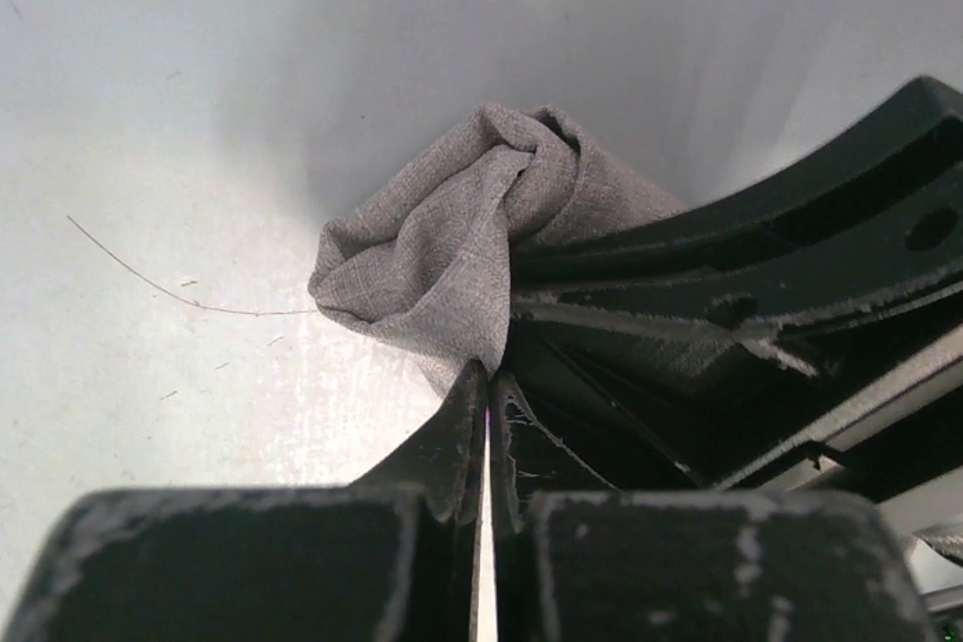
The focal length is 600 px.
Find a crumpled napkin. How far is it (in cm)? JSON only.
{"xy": [448, 249], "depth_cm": 13.6}
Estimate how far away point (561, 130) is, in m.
0.15
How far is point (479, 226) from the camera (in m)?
0.13
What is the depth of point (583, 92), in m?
0.15
